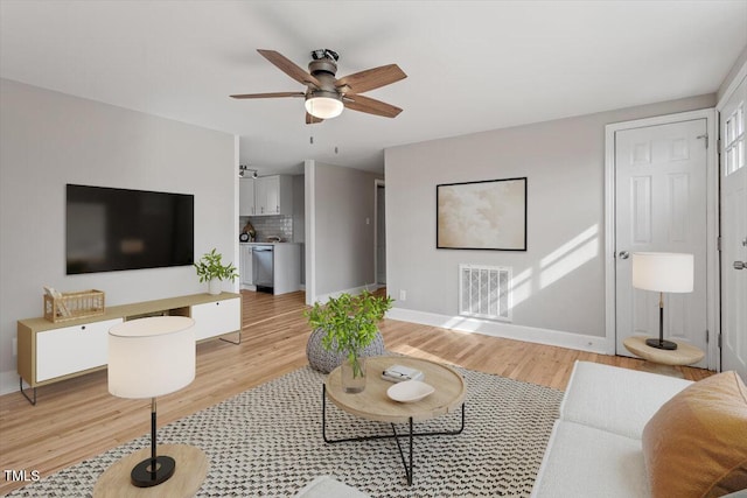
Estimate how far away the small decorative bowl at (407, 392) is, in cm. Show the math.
Edge pixels: (386, 395), (433, 387)
Physical size ≈ 24.6 cm
Apparent size = √((433 - 386)² + (395 - 387)²) = 48 px
Focal length ≈ 370 px
Depth = focal length · physical size / apparent size = 370 · 24.6 / 48 = 189.6 cm
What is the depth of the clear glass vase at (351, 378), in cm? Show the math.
Edge pixels: (354, 358), (354, 394)
Physical size ≈ 18.6 cm
Apparent size = 394 - 358 = 36 px
Depth = focal length · physical size / apparent size = 370 · 18.6 / 36 = 191.2 cm
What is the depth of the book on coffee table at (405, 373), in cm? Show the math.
Edge pixels: (381, 374), (423, 374)
Physical size ≈ 24.3 cm
Apparent size = 423 - 381 = 42 px
Depth = focal length · physical size / apparent size = 370 · 24.3 / 42 = 214.1 cm
